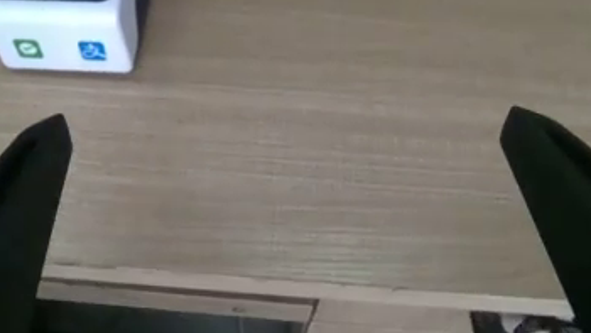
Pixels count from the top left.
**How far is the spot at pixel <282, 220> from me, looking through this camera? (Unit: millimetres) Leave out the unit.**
339

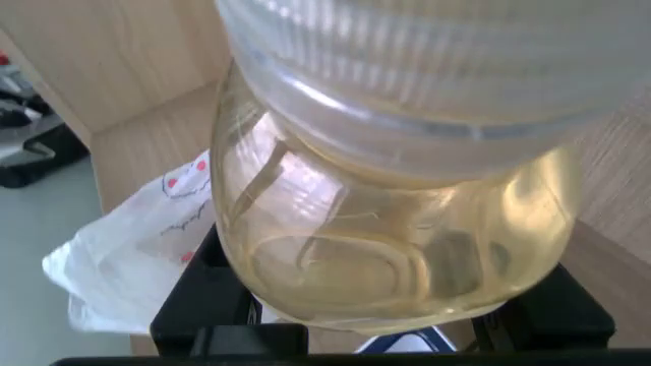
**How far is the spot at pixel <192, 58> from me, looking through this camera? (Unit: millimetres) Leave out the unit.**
609

